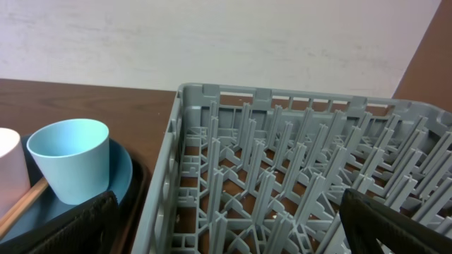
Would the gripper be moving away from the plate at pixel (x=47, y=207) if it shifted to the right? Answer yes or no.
Yes
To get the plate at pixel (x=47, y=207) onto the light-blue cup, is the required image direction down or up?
Up
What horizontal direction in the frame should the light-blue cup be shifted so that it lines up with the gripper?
Right
